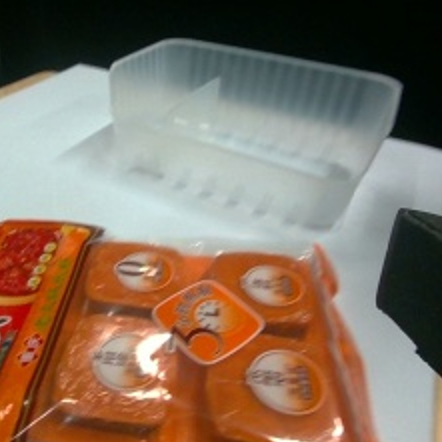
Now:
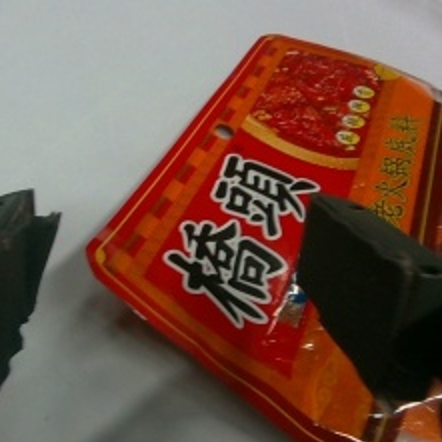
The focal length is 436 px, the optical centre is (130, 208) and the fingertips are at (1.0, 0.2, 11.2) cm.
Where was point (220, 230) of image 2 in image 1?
out of view
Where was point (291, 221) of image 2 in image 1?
out of view
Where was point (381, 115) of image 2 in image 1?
[55, 260]
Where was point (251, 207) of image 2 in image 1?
out of view
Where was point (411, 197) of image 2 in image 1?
[55, 310]
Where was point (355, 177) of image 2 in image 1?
[32, 305]
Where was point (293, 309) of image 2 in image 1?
out of view
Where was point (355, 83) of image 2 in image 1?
[46, 242]
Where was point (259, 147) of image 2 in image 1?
out of view
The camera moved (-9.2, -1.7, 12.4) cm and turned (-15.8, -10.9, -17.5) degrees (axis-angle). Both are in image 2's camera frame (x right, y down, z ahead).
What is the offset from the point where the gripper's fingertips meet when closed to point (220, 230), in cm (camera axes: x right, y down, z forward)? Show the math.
In image 1: out of view, so can't triangulate
Estimated depth ≈ 13.6 cm
Right of the camera = (x − centre x) × depth / focal length = (220 − 130) × 13.6 / 436 = 2.8 cm
Down from the camera = (y − centre y) × depth / focal length = (230 − 208) × 13.6 / 436 = 0.7 cm
From the fingertips = (right, down, depth) − fingertips = (2.8, 0.7, 13.6) − (1.0, 0.2, 11.2) = (1.8, 0.5, 2.4) cm
If I closed now, would that point be between the fingertips? no
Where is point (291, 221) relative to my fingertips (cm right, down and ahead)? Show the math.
In image 1: out of view, so can't triangulate
Estimated depth ≈ 14.1 cm
Right of the camera = (x − centre x) × depth / focal length = (291 − 130) × 14.1 / 436 = 5.2 cm
Down from the camera = (y − centre y) × depth / focal length = (221 − 208) × 14.1 / 436 = 0.4 cm
From the fingertips = (right, down, depth) − fingertips = (5.2, 0.4, 14.1) − (1.0, 0.2, 11.2) = (4.2, 0.2, 2.9) cm
If I closed now, would that point be between the fingertips? no
